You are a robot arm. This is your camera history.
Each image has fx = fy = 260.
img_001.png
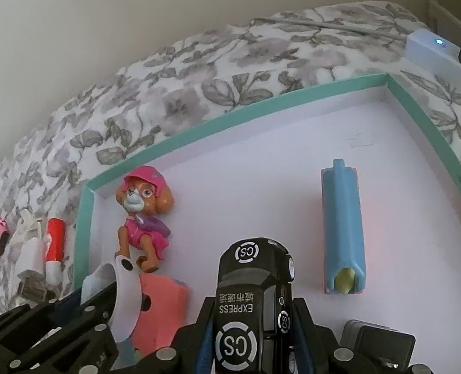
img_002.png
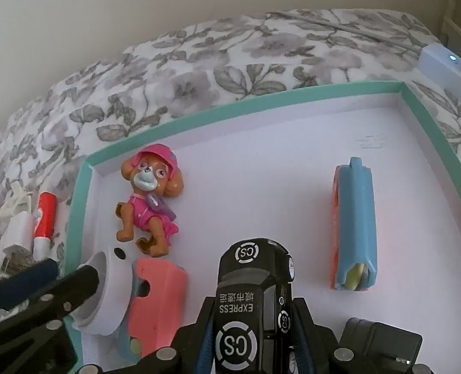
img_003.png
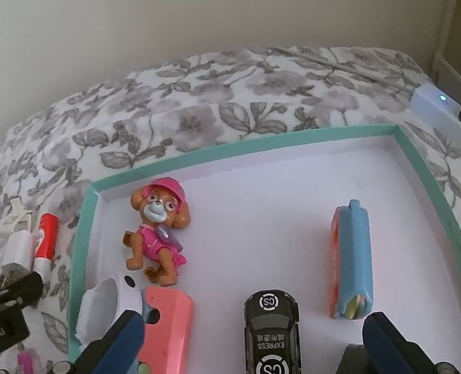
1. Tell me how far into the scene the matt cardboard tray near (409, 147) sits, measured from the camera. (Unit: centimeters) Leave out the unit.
19.1
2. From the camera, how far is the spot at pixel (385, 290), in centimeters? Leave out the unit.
14.7
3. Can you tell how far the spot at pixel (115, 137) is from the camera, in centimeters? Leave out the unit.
30.6
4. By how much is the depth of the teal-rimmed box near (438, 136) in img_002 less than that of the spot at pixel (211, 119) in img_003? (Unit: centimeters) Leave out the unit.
13.2
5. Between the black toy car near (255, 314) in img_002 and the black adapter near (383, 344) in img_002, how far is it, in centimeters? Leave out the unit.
5.5
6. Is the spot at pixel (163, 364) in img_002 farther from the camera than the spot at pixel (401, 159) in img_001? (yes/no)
No
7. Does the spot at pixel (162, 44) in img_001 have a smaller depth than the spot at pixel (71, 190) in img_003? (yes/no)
No
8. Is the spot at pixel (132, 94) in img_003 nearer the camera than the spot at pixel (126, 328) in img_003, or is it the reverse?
spot at pixel (126, 328) in img_003
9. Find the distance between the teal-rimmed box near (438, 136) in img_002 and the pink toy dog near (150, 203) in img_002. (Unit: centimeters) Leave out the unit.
21.2
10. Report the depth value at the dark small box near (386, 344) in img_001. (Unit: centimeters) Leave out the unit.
7.5
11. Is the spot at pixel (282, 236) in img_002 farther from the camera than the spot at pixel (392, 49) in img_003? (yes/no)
No
